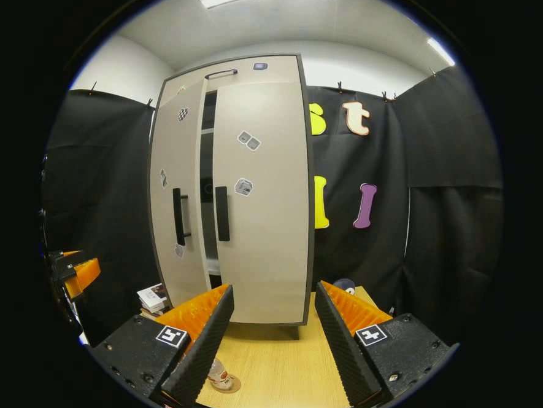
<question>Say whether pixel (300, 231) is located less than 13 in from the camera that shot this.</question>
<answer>No.</answer>
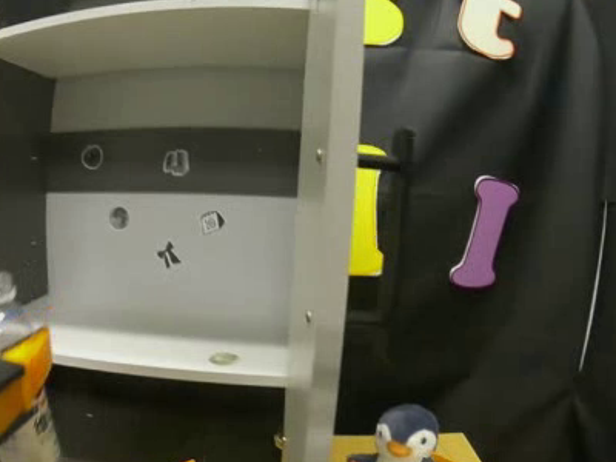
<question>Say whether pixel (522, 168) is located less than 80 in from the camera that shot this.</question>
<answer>Yes.</answer>
